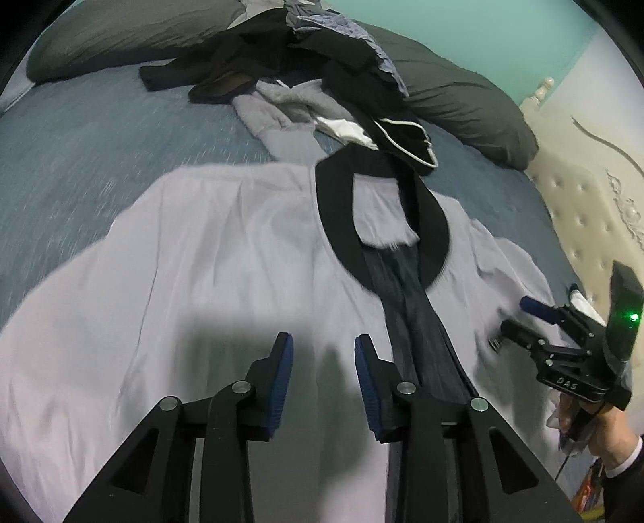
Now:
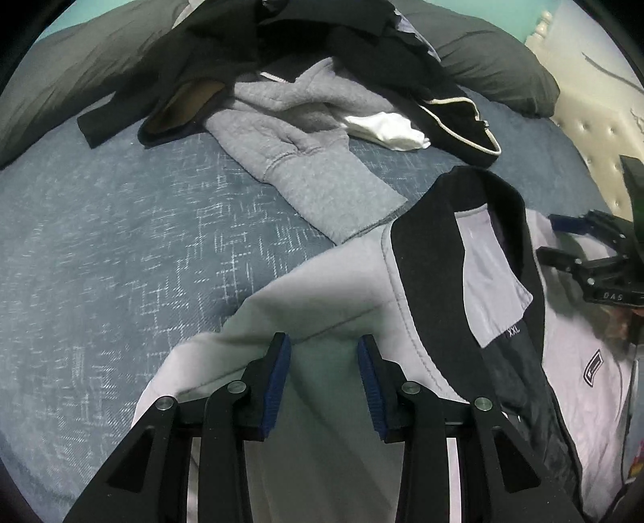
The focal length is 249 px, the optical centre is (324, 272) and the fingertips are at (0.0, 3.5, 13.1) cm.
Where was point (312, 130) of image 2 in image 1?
[295, 120]
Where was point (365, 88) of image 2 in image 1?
[336, 102]
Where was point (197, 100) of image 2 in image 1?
[233, 83]
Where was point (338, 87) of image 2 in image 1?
[317, 97]
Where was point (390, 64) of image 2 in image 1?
[360, 90]
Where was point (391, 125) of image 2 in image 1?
[346, 128]
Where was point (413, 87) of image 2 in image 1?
[373, 109]
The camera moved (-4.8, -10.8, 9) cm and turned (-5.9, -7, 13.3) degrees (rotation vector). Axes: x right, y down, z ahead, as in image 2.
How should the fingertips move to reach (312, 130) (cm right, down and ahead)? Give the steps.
Same point in image 1: (295, 120)
Lens distortion: too large to triangulate
Estimated depth ≈ 18.9 cm
Right of the camera ≈ -1.0 cm
Down from the camera ≈ -12.2 cm
Offset = (right, down, depth) − fingertips = (-1.0, -12.2, 18.9) − (0.0, 3.5, 13.1) = (-1.0, -15.7, 5.8) cm
Is that point where the fingertips would close? no
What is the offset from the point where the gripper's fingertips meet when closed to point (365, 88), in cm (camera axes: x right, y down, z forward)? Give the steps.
Same point in image 1: (336, 102)
Lens distortion: too large to triangulate
Estimated depth ≈ 18.9 cm
Right of the camera ≈ 4.0 cm
Down from the camera ≈ -17.8 cm
Offset = (right, down, depth) − fingertips = (4.0, -17.8, 18.9) − (0.0, 3.5, 13.1) = (4.0, -21.3, 5.8) cm
Is that point where the fingertips would close? no
